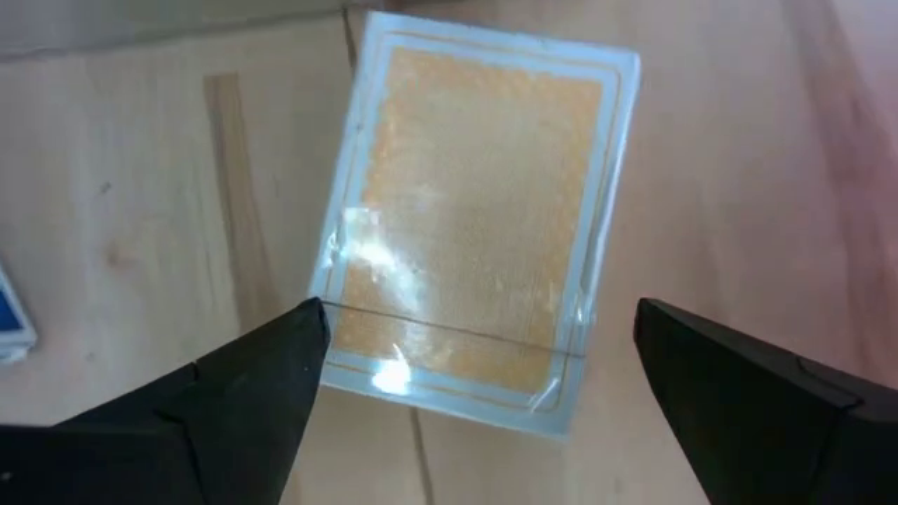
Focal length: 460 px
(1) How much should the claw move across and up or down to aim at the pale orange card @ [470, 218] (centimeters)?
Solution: left by 0.5 / up by 2.4
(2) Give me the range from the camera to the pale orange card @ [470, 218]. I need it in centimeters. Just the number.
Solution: 10.8
